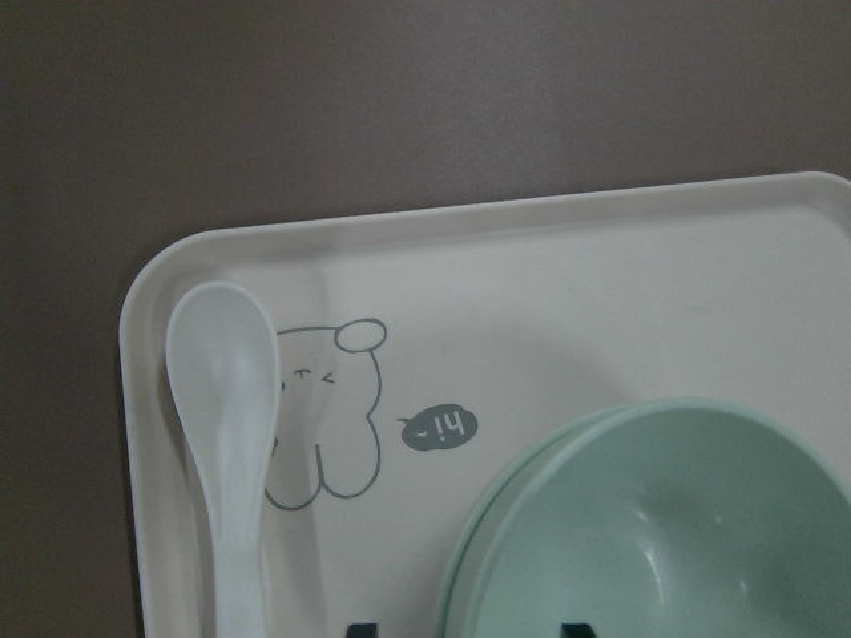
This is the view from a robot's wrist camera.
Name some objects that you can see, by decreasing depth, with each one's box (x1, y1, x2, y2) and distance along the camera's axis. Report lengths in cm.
- white tray: [120, 173, 851, 638], 23.7 cm
- white spoon: [166, 282, 281, 638], 20.6 cm
- light green bowl: [437, 400, 851, 638], 20.2 cm

